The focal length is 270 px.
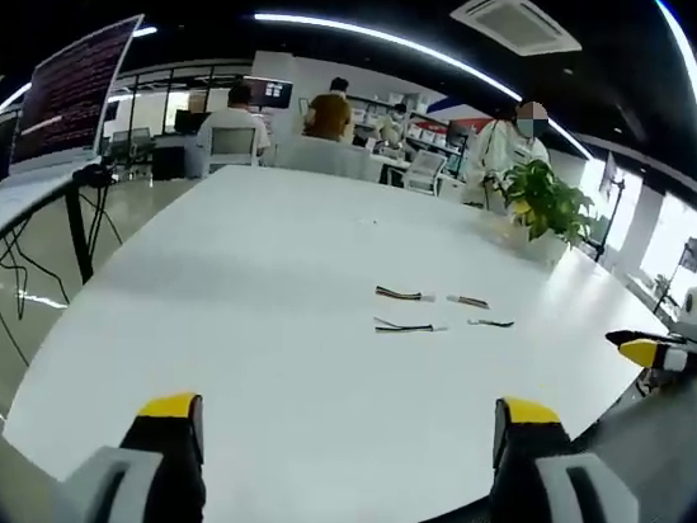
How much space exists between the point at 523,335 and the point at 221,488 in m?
0.428

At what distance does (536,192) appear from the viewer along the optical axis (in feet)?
2.208

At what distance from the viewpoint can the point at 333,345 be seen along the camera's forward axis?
265 millimetres

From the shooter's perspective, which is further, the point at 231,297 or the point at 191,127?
the point at 191,127

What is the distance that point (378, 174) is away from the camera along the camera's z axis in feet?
10.238

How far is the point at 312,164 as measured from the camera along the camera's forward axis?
1.189 metres

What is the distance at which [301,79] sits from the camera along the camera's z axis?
4647mm

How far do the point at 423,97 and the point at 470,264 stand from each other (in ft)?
19.760

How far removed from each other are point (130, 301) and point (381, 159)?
336.0 centimetres

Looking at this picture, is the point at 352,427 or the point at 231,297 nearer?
the point at 352,427

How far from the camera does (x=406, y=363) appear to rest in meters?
0.260

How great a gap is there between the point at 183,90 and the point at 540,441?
6481 millimetres

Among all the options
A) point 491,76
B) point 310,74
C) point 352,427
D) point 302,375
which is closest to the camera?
point 352,427

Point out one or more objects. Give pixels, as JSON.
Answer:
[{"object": "thin cables", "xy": [425, 328]}]

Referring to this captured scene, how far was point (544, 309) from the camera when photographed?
442mm

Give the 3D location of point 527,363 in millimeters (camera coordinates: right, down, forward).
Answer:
(244, 135, 285)

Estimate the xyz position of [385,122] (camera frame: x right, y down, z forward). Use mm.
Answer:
(628, -2433, 4210)

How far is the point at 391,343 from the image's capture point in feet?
0.935
